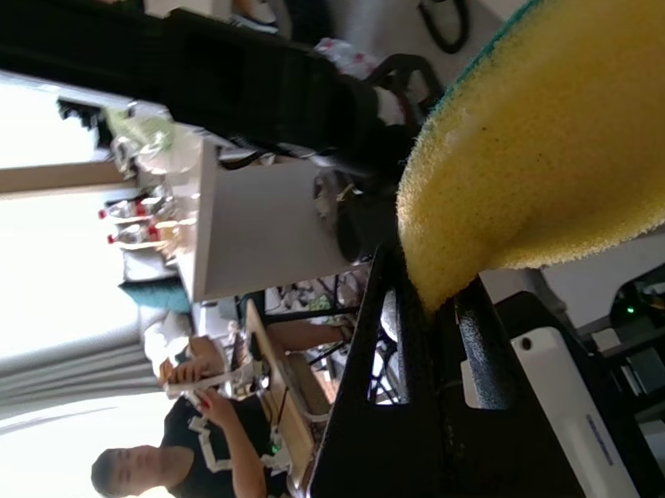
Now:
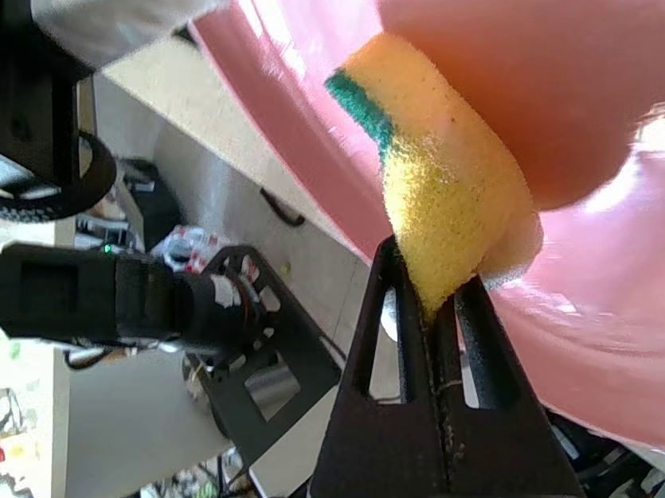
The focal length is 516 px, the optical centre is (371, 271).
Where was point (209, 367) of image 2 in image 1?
[357, 191]
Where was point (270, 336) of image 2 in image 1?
hidden
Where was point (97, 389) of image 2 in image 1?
[237, 192]
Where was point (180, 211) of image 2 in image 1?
[329, 21]
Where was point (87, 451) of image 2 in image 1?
[225, 246]
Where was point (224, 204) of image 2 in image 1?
[376, 17]
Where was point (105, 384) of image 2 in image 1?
[244, 189]
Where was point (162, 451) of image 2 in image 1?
[288, 261]
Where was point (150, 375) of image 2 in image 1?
[284, 187]
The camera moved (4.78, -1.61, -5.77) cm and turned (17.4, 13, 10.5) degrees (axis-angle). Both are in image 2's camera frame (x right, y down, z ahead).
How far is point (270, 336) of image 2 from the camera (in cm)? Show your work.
Same point in image 1: hidden, so can't triangulate
Depth: about 55.7 cm
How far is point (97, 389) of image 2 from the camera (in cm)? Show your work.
Same point in image 1: (237, 192)
Lens distortion: small
With the camera's turn undone = (237, 192) rotated by (-17.4, -13, -10.5) degrees = (101, 390)
Parallax in x = 101 - 97 = 4 px, too small to triangulate
Depth: about 169.3 cm
